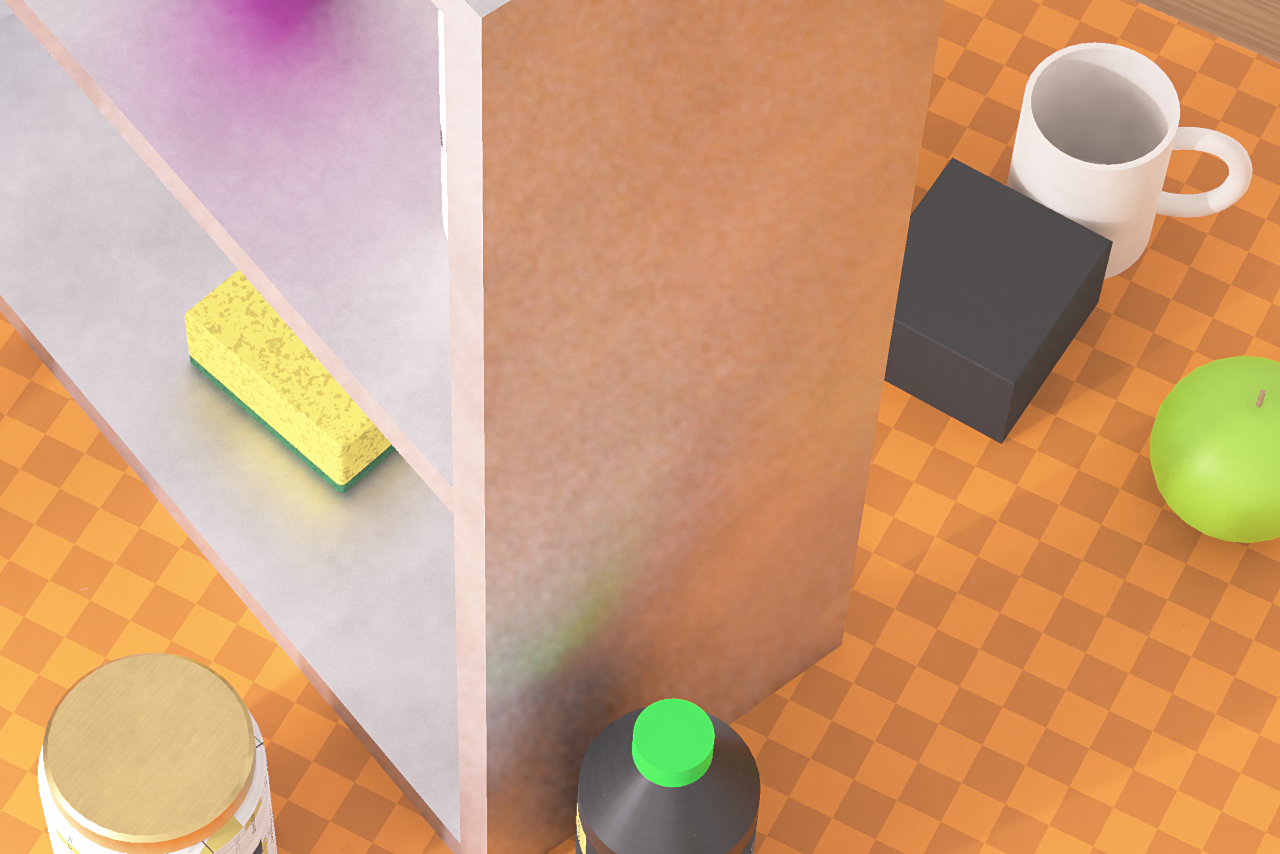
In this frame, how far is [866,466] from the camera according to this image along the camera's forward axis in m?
1.514

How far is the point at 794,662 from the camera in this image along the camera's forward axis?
162.0cm

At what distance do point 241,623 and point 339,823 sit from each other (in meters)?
0.100

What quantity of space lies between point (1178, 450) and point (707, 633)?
0.758 ft

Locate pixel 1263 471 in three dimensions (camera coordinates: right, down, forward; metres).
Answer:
(0.255, 0.018, 1.618)

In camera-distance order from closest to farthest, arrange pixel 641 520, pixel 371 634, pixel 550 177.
1. pixel 550 177
2. pixel 641 520
3. pixel 371 634

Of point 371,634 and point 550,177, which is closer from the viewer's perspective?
point 550,177

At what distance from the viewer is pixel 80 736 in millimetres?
1470

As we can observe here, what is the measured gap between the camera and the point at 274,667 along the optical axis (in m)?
1.630

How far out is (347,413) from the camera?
1629 millimetres

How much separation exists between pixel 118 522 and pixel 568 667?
0.282m

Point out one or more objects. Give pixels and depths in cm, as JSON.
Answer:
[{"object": "jar", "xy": [155, 763], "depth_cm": 146.5}, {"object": "mug", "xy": [1112, 127], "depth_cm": 174.2}]

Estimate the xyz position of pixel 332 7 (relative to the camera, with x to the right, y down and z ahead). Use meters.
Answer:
(-0.111, -0.151, 1.430)

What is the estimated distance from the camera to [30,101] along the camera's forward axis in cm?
175.0

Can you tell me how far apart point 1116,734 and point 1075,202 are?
0.231 meters

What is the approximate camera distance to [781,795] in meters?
1.607

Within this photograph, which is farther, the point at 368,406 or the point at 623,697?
the point at 623,697

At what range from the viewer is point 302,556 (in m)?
1.637
